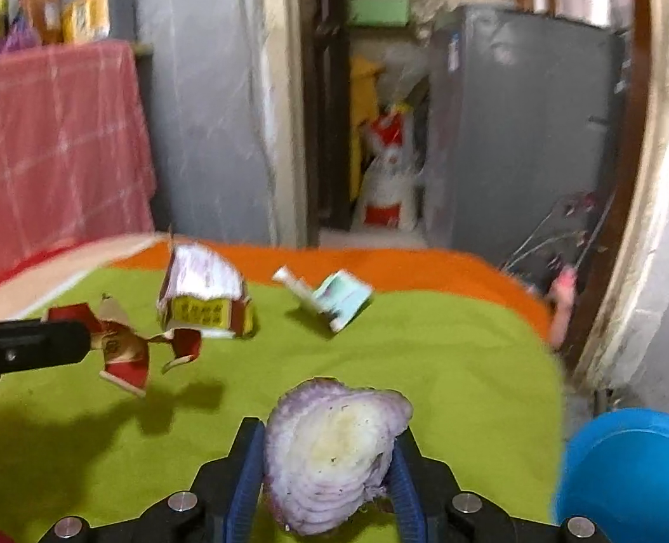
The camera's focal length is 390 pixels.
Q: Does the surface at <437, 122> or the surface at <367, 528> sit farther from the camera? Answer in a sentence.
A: My answer is the surface at <437, 122>.
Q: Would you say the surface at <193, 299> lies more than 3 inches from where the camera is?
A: Yes
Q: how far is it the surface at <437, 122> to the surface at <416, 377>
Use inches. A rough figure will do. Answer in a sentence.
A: They're about 46 inches apart.
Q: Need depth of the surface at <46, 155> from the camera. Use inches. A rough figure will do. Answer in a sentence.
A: It's about 15 inches away.
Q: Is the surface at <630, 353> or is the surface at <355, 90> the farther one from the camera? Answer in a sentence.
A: My answer is the surface at <355, 90>.
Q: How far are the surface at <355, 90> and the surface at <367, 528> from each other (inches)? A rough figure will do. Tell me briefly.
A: Roughly 60 inches in a straight line.
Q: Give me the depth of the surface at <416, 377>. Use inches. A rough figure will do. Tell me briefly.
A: Roughly 7 inches.
